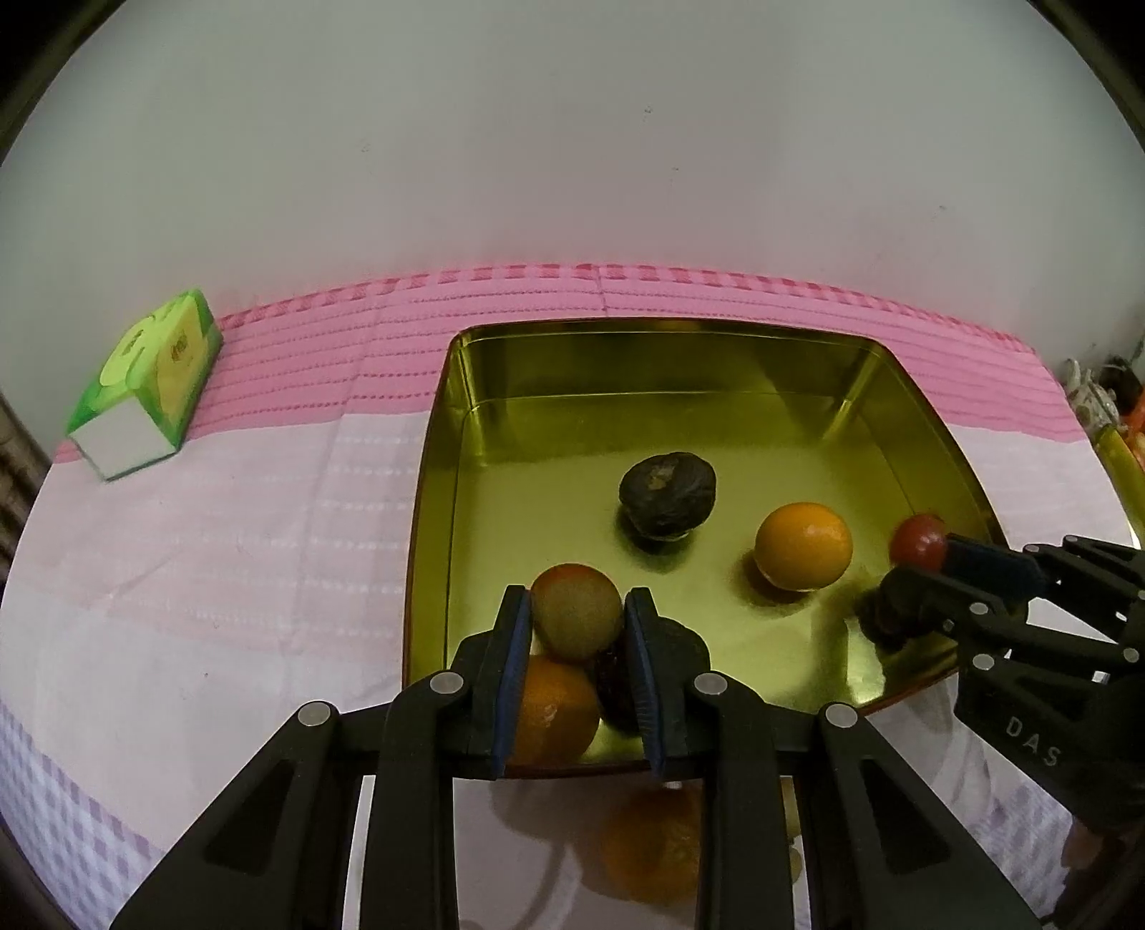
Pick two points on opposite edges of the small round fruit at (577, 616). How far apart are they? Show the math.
Physical size ~ 2.9 cm
Edges: (572, 563), (583, 665)
Apparent size = sqrt((583 - 572)**2 + (665 - 563)**2) = 103 px
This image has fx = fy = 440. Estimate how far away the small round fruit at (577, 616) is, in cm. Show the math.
Depth = focal length * physical size / apparent size = 440 * 2.9 / 103 = 12.4 cm
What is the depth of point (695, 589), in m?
0.170
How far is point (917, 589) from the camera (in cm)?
12.4
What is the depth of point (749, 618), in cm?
16.2
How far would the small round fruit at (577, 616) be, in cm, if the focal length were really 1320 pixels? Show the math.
Depth = focal length * physical size / apparent size = 1320 * 2.9 / 103 = 37.2 cm
